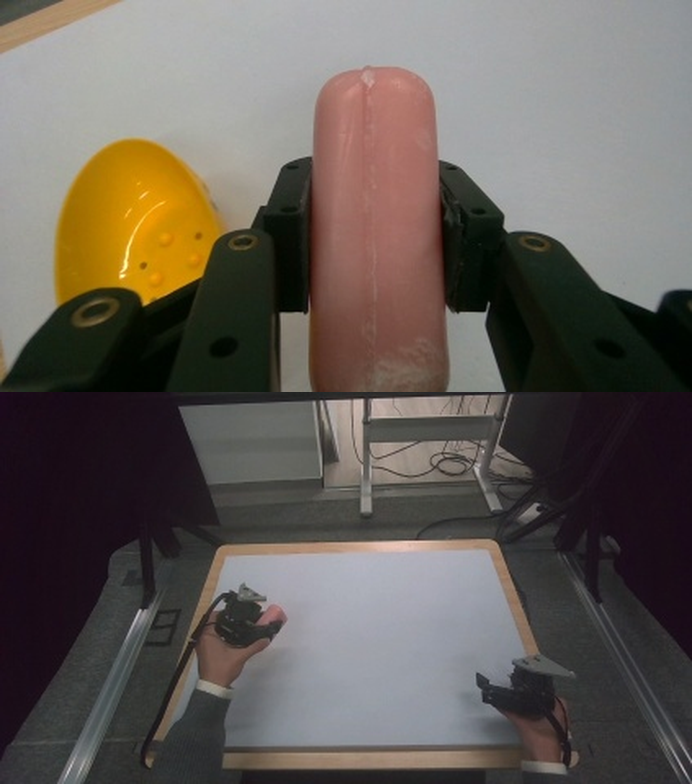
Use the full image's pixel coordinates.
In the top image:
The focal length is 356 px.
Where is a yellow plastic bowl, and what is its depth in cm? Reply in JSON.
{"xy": [129, 224], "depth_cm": 18.6}
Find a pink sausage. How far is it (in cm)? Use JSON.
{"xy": [375, 228], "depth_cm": 7.6}
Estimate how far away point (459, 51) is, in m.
0.26
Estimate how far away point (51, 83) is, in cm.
26.2
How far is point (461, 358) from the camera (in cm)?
18.5
